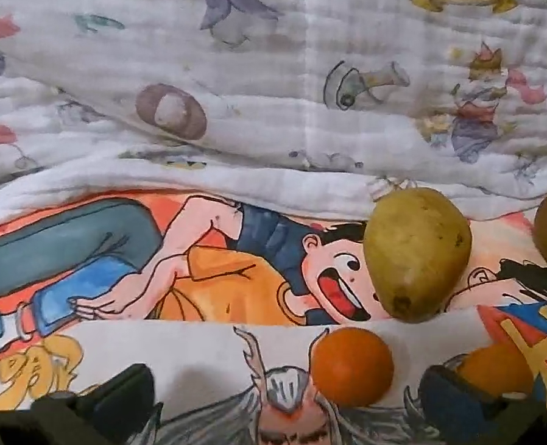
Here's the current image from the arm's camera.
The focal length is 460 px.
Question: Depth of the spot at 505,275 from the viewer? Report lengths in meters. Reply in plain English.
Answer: The spot at 505,275 lies at roughly 0.25 m from the camera.

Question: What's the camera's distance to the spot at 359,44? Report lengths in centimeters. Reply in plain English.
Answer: The spot at 359,44 is at a depth of 22 cm.

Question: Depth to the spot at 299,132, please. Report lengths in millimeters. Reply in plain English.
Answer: In this image, the depth of the spot at 299,132 is roughly 246 mm.

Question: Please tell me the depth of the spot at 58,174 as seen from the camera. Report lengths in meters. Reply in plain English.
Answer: The spot at 58,174 lies at roughly 0.23 m from the camera.

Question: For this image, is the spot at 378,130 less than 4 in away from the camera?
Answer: No.

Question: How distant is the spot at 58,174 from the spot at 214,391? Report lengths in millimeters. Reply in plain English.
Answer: Taking depth into account, the spot at 214,391 and the spot at 58,174 are 147 mm apart.

